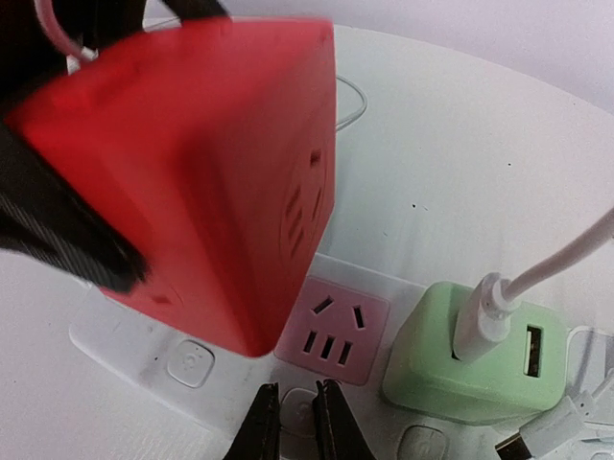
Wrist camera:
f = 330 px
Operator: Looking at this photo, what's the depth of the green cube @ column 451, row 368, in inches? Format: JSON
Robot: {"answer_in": 2.3}
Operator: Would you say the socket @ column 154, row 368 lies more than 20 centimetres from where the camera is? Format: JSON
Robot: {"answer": false}
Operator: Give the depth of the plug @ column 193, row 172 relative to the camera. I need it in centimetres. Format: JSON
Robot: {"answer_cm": 3.5}
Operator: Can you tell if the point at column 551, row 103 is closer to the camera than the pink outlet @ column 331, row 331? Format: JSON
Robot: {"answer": false}
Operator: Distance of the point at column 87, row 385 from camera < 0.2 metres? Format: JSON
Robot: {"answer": true}
